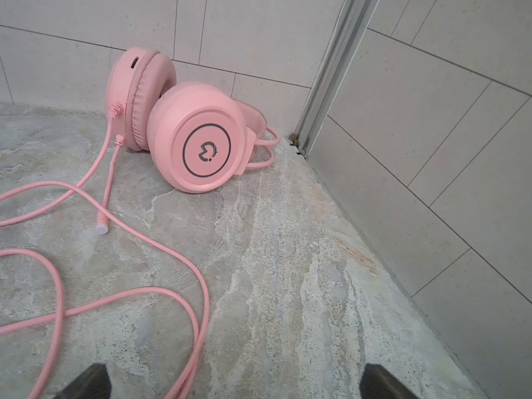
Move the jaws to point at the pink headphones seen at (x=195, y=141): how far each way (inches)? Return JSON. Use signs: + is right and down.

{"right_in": -1.2, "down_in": -1.9}

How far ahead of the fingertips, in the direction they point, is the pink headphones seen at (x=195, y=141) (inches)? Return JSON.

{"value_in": 7.6}

